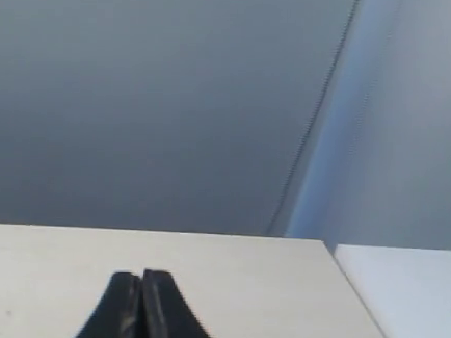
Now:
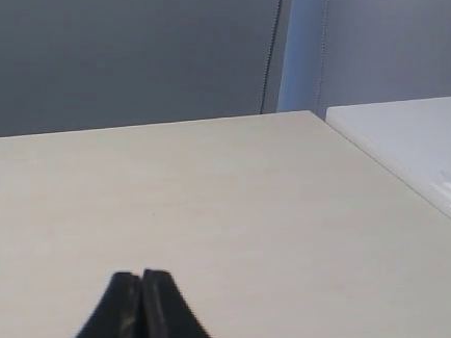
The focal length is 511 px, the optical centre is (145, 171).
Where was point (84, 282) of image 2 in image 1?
out of view
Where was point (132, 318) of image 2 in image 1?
on the gripper
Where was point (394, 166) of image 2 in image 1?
[386, 328]
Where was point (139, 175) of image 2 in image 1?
hidden
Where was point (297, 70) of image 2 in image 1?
[318, 177]
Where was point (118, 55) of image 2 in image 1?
[152, 140]
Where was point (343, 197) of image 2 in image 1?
out of view
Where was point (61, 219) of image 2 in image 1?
hidden
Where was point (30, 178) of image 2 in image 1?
[53, 279]
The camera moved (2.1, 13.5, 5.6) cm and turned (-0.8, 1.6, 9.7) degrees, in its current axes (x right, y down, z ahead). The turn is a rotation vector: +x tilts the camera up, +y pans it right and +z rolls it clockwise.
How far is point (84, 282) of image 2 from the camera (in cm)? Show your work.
Match in image 1: out of view, so can't triangulate
Depth: about 41.8 cm
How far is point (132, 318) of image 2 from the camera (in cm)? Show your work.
Match in image 1: it moves with the camera, so can't triangulate
Depth: about 9.2 cm
